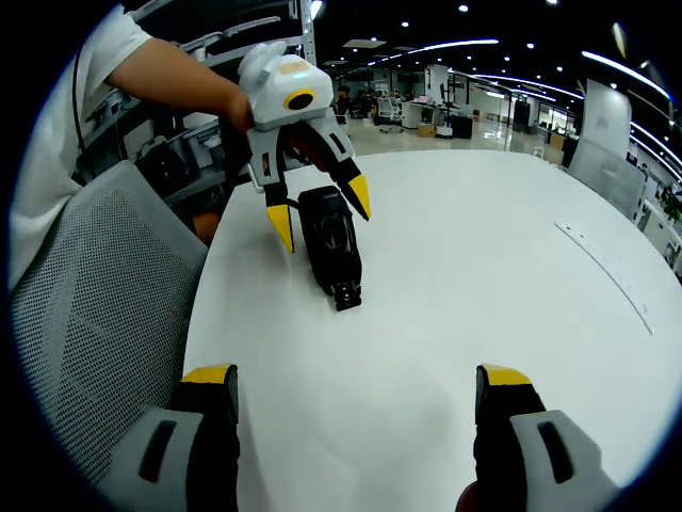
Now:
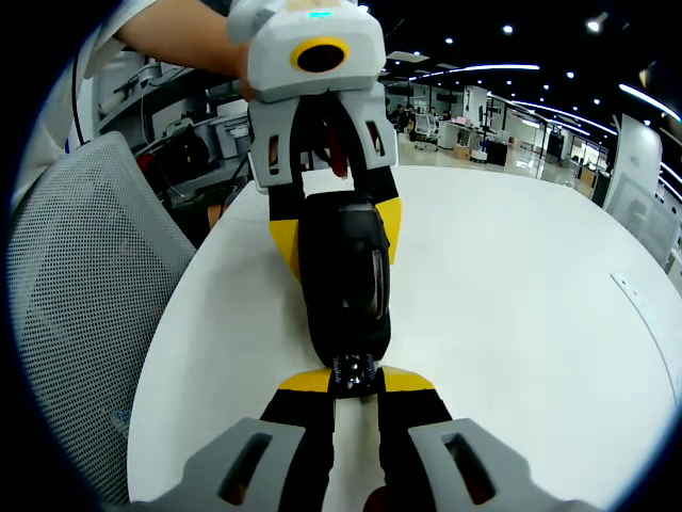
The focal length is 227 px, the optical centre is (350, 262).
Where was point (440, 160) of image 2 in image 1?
[406, 140]
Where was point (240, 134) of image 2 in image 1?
[213, 144]
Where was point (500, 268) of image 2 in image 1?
[443, 226]
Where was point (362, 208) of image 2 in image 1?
[334, 195]
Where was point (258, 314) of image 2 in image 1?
[272, 278]
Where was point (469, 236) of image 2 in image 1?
[419, 206]
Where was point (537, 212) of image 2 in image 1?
[485, 180]
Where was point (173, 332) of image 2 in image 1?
[208, 305]
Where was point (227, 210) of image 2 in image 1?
[224, 214]
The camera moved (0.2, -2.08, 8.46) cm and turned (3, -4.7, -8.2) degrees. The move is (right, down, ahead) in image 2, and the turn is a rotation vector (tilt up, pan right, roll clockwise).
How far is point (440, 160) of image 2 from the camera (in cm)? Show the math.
Match in image 1: (406, 140)
Lens distortion: too large to triangulate
Estimated depth ≈ 360.0 cm
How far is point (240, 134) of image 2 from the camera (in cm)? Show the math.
Match in image 1: (213, 144)
Lens distortion: too large to triangulate
Estimated depth ≈ 81.4 cm
